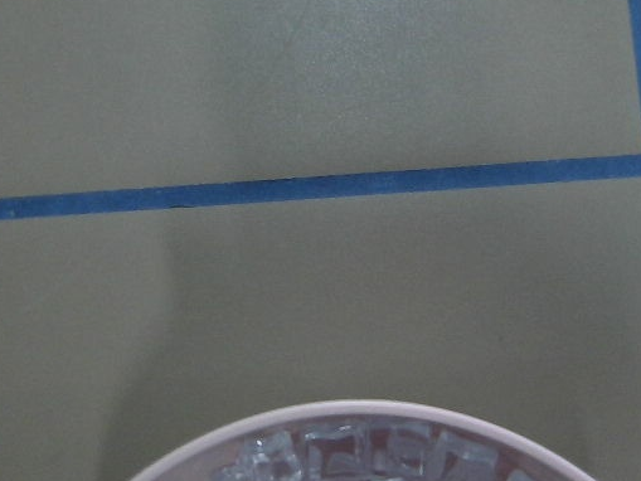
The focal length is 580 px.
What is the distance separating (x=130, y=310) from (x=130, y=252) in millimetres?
26

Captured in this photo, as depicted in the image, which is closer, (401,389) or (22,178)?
(401,389)

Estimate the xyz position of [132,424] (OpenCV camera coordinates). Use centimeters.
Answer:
(-8.1, 8.0, 25.9)

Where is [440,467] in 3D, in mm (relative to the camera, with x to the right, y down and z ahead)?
(39, 75, 192)

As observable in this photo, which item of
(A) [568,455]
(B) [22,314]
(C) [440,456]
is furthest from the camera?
(B) [22,314]

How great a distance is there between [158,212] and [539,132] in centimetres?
17.5

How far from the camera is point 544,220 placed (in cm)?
25.2

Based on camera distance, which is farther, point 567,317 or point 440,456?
point 567,317

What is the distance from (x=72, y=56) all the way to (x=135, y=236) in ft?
0.300

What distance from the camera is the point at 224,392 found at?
257 millimetres

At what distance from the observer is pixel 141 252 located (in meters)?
0.265

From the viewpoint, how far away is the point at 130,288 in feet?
0.865

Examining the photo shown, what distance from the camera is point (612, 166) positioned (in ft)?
0.827

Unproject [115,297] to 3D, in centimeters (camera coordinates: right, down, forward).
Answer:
(-9.1, 2.5, 26.4)

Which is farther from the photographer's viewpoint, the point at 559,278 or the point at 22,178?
the point at 22,178

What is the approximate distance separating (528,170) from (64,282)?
0.698ft

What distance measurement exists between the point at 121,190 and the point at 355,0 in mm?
139

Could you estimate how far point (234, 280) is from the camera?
0.261m

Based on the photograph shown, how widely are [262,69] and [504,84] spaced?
0.111 meters

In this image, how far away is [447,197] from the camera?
0.257m

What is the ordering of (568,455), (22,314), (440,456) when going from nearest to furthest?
1. (440,456)
2. (568,455)
3. (22,314)

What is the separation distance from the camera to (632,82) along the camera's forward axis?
255 millimetres

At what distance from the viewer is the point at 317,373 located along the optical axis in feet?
0.835
